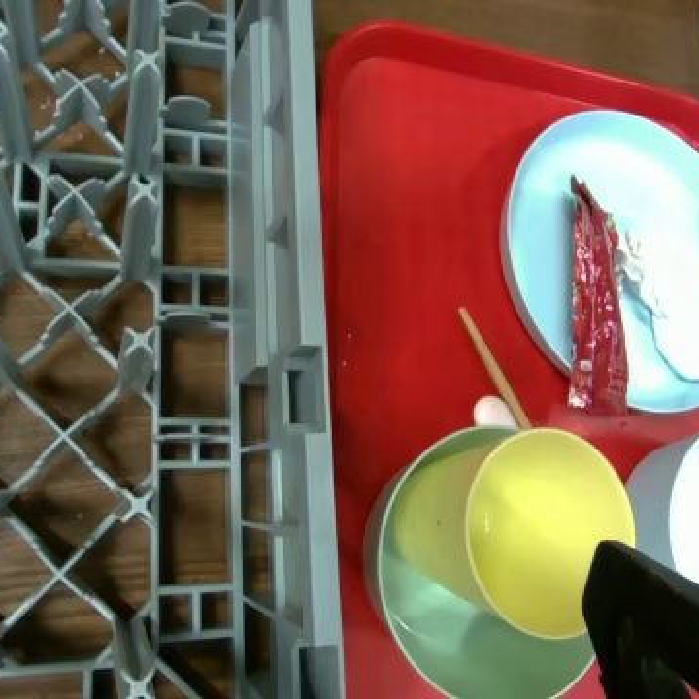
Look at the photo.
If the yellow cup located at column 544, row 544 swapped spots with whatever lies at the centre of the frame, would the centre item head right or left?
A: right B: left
A
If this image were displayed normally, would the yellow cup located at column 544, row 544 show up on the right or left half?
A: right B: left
A
